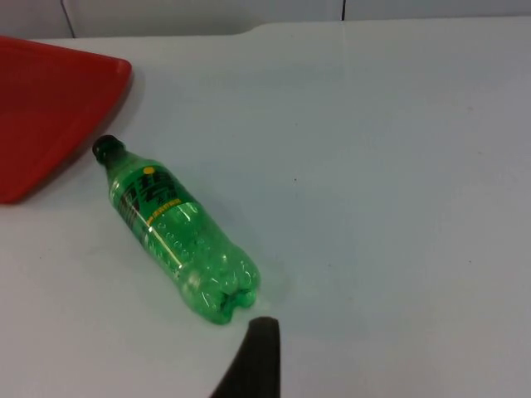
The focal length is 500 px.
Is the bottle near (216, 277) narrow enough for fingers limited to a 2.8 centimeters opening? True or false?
False.
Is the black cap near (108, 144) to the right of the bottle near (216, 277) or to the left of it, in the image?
Left.
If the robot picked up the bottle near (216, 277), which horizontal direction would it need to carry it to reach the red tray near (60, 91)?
Left.
